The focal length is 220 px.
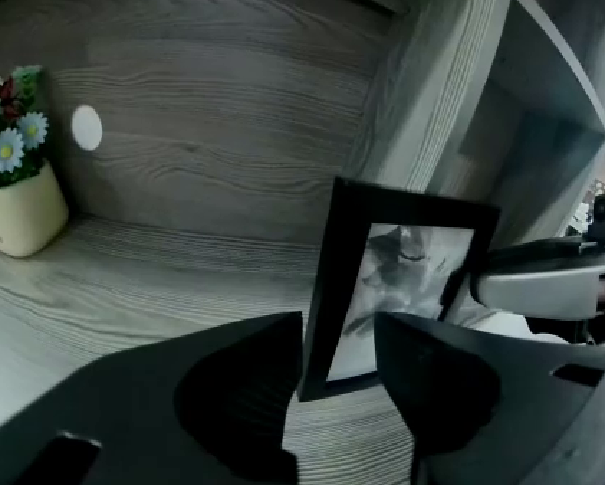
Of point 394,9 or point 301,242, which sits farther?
point 301,242

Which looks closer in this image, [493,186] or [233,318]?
[233,318]

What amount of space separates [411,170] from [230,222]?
210 mm

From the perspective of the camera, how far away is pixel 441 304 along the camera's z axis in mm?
133

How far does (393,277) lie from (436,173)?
6.0 centimetres

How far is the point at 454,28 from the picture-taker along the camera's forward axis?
6.3 centimetres

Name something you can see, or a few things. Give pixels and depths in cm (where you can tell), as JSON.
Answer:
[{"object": "vertical divider", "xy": [456, 78], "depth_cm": 7.0}, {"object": "wooden shelf", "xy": [124, 281]}]

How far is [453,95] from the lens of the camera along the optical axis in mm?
75

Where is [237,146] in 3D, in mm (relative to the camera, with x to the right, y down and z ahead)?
(-68, -94, 203)

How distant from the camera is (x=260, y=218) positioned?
257 mm

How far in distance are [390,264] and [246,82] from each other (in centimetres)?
19.4

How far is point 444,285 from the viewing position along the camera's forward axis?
0.127 metres

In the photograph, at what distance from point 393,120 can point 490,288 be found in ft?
0.449

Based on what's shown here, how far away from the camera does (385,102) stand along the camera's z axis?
0.147 m

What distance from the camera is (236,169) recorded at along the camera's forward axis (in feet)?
0.715

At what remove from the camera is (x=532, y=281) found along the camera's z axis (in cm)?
8.1

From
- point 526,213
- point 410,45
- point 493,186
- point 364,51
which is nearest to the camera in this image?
point 410,45

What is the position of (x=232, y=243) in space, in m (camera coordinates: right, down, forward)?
(-0.085, 0.003, 0.263)
